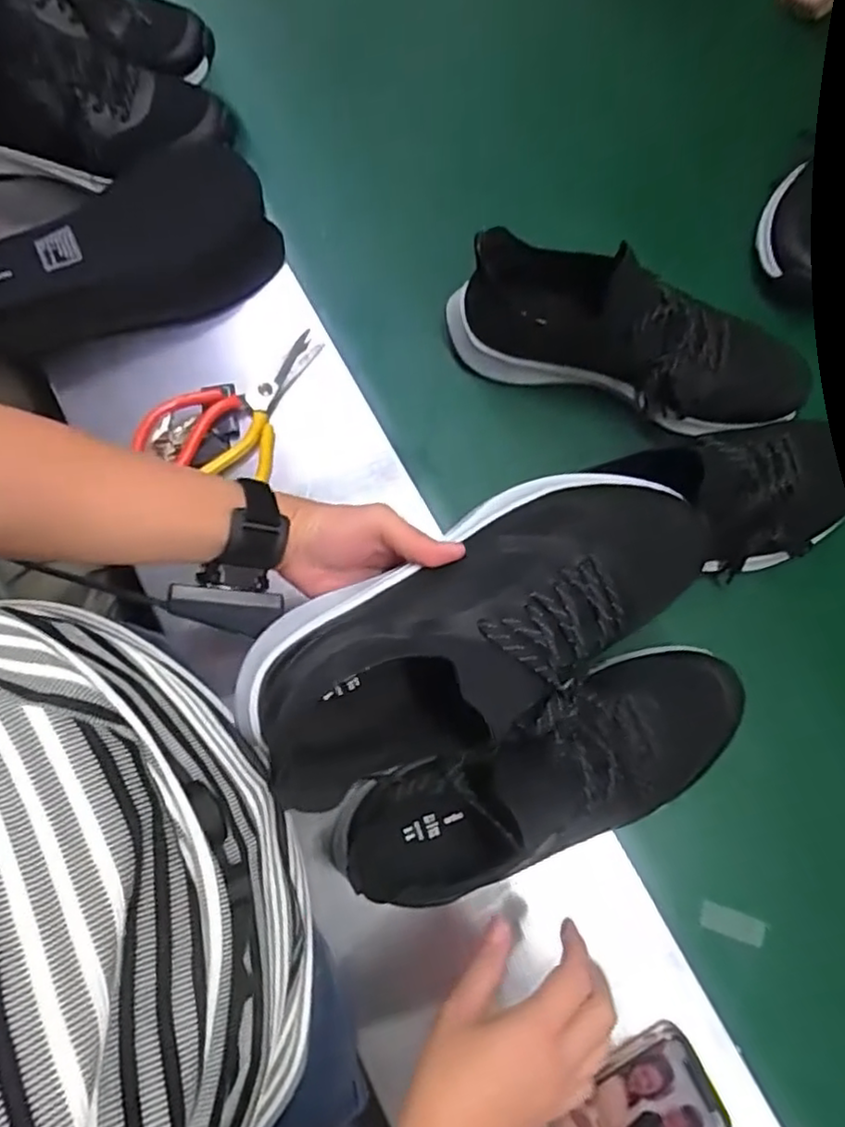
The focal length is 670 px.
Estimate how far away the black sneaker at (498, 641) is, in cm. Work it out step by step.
Edges: (260, 751), (695, 510)
True size across the view ≈ 28.8 cm
Size in pixels = √((695 - 260)² + (751 - 510)²) = 497 px
Depth = focal length × true size / size in pixels = 670 × 28.8 / 497 = 38.8 cm
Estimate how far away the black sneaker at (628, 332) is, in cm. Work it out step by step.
Edges: (453, 292), (809, 394)
True size across the view ≈ 30.7 cm
Size in pixels = √((809 - 453)² + (394 - 292)²) = 370 px
Depth = focal length × true size / size in pixels = 670 × 30.7 / 370 = 55.6 cm
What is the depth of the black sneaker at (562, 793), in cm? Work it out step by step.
Edges: (348, 883), (739, 682)
True size across the view ≈ 29.4 cm
Size in pixels = √((739 - 348)² + (883 - 682)²) = 440 px
Depth = focal length × true size / size in pixels = 670 × 29.4 / 440 = 44.8 cm
